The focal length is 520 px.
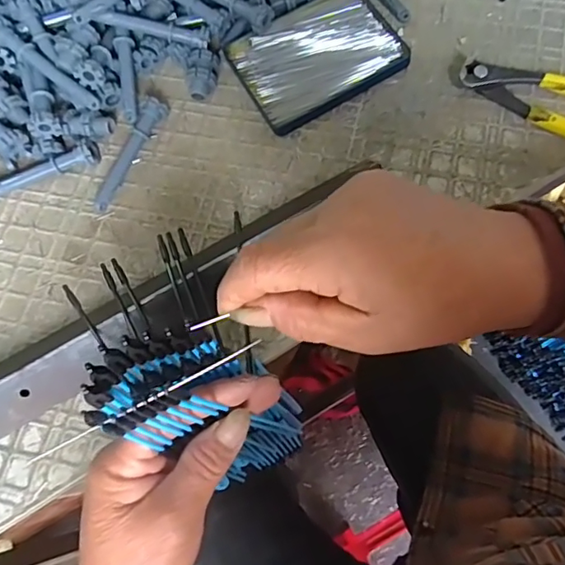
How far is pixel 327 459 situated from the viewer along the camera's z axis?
104.6 centimetres

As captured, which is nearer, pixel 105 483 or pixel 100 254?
pixel 105 483

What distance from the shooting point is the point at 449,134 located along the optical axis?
38.4 centimetres

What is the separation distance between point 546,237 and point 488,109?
22.5cm

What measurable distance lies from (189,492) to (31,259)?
0.789ft

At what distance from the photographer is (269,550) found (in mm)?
491

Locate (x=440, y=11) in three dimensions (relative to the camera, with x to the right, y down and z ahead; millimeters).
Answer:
(135, -231, 421)

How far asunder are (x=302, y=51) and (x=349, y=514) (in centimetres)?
86.5

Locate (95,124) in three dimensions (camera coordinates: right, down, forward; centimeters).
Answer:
(-14.2, -12.3, 41.9)

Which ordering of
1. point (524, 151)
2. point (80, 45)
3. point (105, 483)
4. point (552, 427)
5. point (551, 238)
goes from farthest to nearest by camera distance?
1. point (552, 427)
2. point (80, 45)
3. point (524, 151)
4. point (105, 483)
5. point (551, 238)

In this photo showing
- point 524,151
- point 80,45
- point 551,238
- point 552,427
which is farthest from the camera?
point 552,427

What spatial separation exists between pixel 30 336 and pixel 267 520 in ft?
0.899

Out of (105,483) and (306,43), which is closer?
(105,483)

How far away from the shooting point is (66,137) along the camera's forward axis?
0.422 m

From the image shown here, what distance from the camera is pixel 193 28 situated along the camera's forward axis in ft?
1.373

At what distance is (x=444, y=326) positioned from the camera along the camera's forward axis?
199mm

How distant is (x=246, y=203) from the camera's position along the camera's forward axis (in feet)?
1.296

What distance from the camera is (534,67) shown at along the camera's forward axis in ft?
1.282

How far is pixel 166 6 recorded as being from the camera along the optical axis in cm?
42.9

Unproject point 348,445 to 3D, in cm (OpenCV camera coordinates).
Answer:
(13.9, 32.9, 105.1)

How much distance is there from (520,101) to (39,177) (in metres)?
0.379

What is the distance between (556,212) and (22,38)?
16.12 inches

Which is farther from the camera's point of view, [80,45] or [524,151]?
[80,45]
